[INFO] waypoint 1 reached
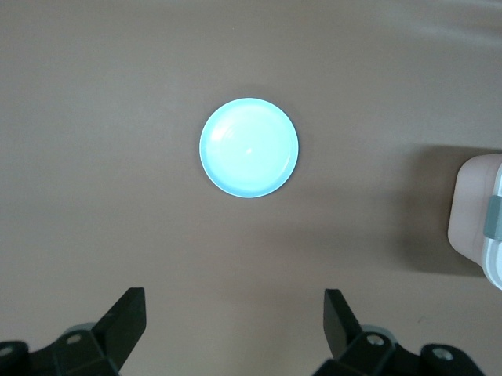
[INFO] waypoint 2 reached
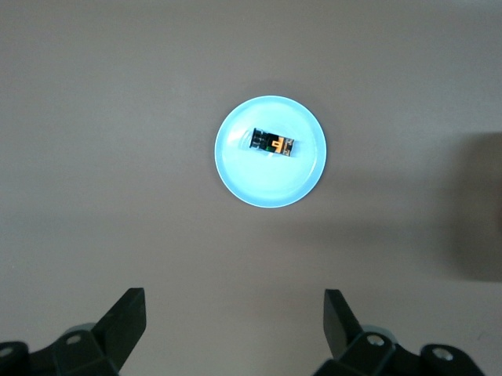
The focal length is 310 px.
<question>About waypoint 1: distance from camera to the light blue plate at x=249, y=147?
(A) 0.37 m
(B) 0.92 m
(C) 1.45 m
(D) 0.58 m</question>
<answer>(D)</answer>
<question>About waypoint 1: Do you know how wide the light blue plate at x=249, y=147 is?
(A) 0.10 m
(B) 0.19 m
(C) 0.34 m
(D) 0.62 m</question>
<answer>(B)</answer>
